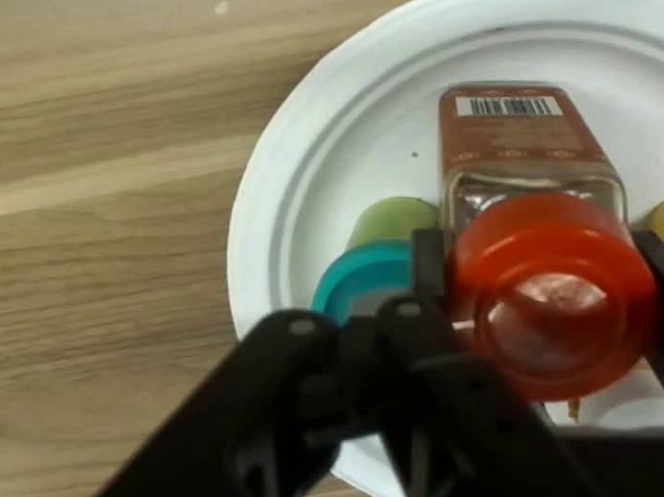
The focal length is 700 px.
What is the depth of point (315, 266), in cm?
26.1
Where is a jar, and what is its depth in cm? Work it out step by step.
Location: (551, 296)
Edges: (451, 247), (629, 232)
Size in the image = sqrt((629 - 451)^2 + (247 - 232)^2) = 179 px
Actual size ≈ 3.6 cm
Distance = focal length * actual size / size in the image = 700 * 3.6 / 179 = 14.1 cm
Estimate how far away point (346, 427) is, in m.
0.12
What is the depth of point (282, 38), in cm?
23.5
